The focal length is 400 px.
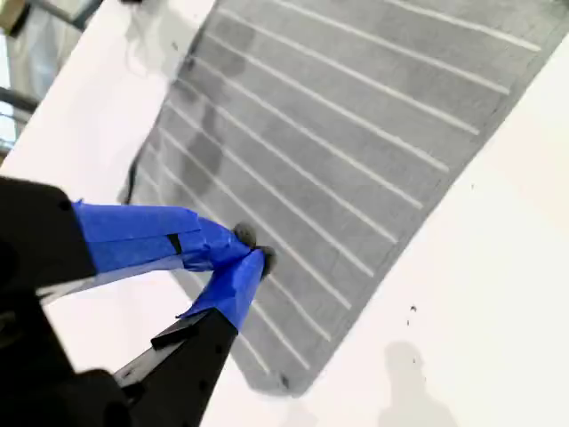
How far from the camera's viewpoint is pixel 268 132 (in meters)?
0.311

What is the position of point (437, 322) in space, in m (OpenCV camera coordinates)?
(0.080, 0.058, 0.216)

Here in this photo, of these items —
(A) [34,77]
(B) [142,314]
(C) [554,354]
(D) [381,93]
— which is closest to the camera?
(C) [554,354]

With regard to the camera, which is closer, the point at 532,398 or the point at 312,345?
the point at 532,398

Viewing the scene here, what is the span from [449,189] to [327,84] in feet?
0.384

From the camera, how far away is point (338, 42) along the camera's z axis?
0.286 metres

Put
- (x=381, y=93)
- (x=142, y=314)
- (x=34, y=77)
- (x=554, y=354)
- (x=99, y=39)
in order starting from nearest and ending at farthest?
(x=554, y=354) < (x=381, y=93) < (x=142, y=314) < (x=99, y=39) < (x=34, y=77)

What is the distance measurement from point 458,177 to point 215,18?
0.285m

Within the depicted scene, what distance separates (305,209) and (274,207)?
0.091 feet

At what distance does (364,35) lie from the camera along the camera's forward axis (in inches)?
10.78

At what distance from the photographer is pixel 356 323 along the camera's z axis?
243 mm

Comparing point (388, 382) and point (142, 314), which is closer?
point (388, 382)

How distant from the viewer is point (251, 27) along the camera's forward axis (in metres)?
0.349

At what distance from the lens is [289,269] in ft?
0.909

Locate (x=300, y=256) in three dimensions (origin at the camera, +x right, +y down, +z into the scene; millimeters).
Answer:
(9, 30, 273)

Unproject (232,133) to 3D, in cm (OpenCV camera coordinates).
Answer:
(-4.6, -6.6, 33.5)

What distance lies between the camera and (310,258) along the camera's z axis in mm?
268

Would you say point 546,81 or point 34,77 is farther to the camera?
point 34,77

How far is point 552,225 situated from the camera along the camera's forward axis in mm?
190

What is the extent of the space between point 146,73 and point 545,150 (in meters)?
0.388

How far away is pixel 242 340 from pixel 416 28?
240mm

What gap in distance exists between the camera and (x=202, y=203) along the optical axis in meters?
0.341

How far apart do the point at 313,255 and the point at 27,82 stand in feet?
9.794
